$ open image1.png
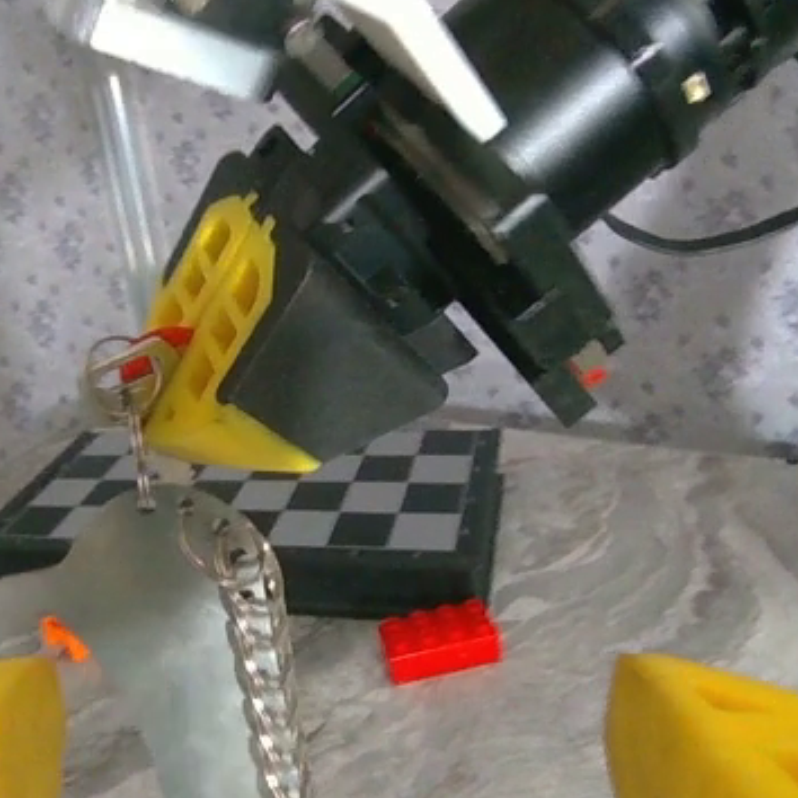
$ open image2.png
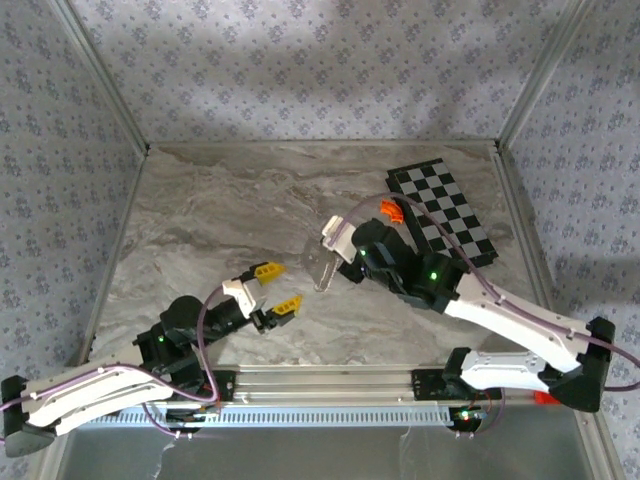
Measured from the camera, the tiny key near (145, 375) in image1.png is 0.202 meters away.
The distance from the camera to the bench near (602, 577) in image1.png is 0.553 meters.
